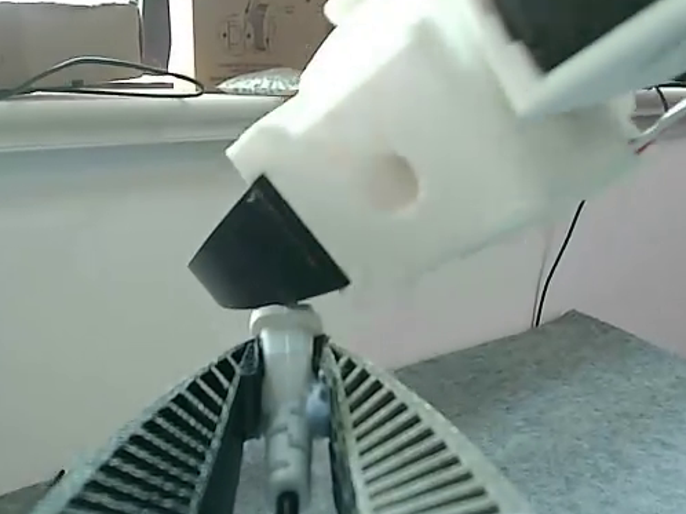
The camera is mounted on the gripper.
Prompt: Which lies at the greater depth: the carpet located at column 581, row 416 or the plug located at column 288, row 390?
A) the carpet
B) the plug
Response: A)

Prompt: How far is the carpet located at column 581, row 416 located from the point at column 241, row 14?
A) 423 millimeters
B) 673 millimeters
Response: A)

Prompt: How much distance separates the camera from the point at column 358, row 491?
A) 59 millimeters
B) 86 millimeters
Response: B)

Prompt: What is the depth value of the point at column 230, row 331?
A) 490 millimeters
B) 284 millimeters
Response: A)

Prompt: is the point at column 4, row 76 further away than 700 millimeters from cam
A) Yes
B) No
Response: B)

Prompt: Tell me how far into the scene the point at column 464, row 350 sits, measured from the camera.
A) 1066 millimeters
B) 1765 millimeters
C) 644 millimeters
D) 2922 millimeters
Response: C)

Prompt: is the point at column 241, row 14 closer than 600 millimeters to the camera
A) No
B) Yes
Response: B)

